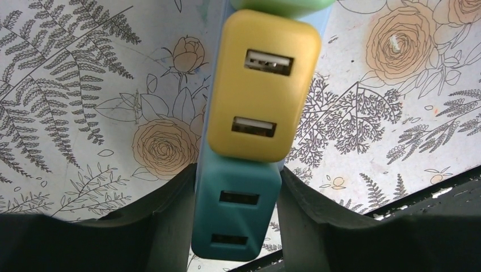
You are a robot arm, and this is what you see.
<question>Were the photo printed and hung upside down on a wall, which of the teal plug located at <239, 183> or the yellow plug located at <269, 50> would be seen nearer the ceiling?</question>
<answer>the teal plug</answer>
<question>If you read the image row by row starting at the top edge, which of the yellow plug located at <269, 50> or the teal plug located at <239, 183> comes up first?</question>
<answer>the yellow plug</answer>
